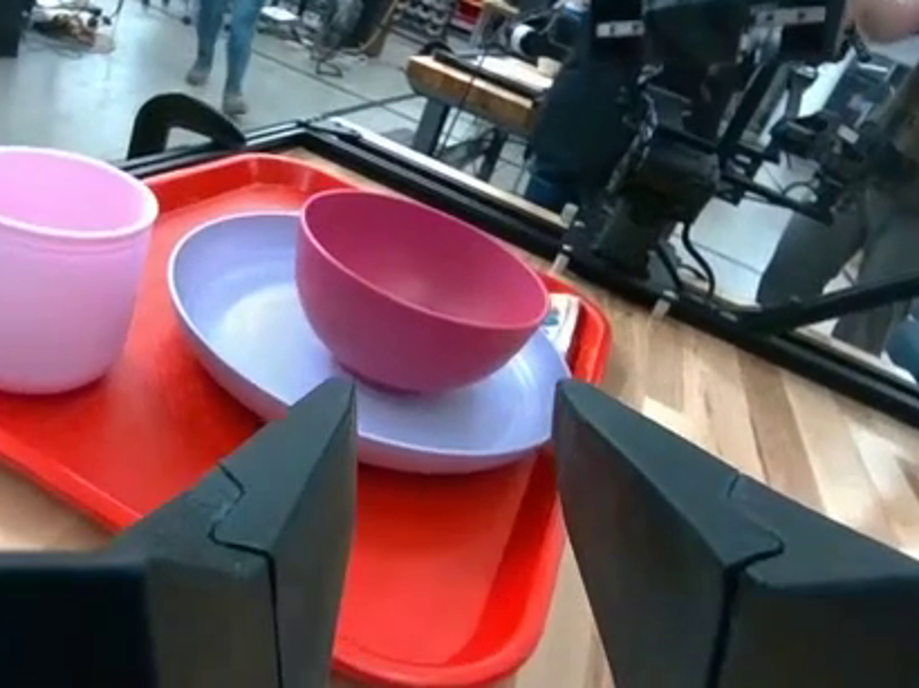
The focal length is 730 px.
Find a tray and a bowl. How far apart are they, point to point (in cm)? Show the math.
Tray: at (456, 552), depth: about 33.3 cm
Bowl: at (442, 332), depth: about 34.8 cm
Offset across the image: about 10.0 cm
Depth offset = 34.8 - 33.3 = 1.5 cm
Distance = sqrt(offset across the image^2 + depth offset^2) = sqrt(10.0^2 + 1.5^2) = 10.1 cm
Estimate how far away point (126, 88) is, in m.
3.719
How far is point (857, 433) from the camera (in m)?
0.624
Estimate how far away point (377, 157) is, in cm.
81.3
